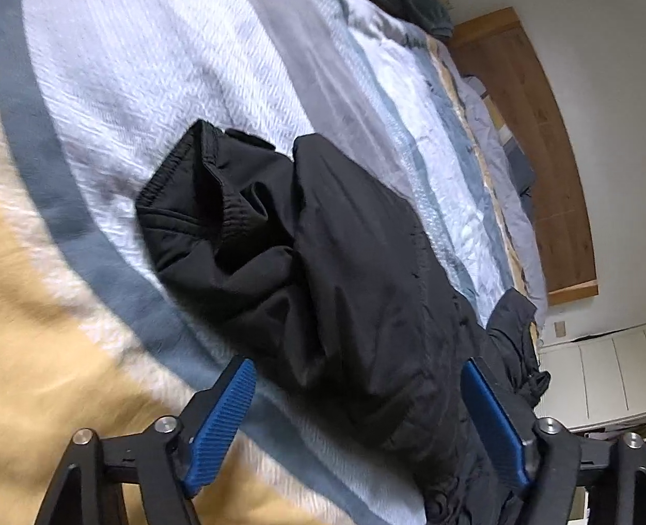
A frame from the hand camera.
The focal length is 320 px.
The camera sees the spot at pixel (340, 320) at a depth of 13.3 cm.
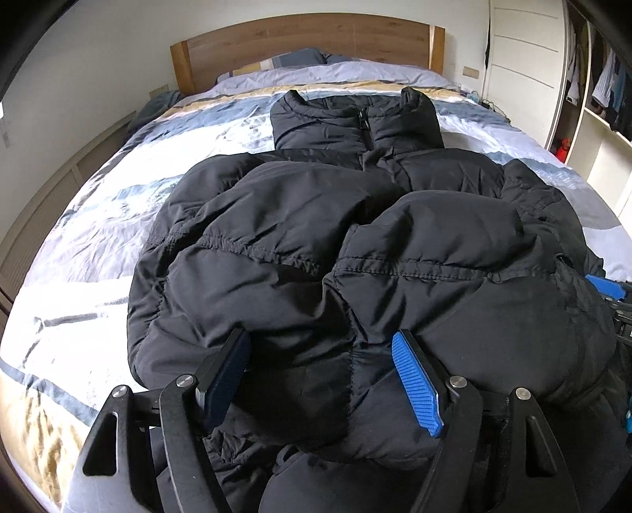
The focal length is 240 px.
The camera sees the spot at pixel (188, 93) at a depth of 114.3 cm.
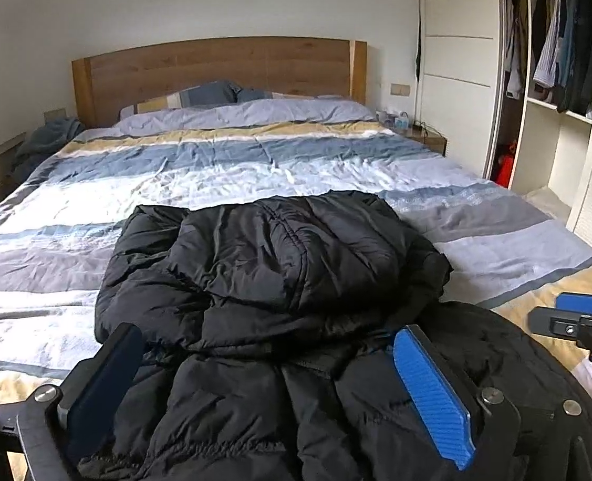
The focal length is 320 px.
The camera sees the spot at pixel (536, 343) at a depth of 33.6 cm.
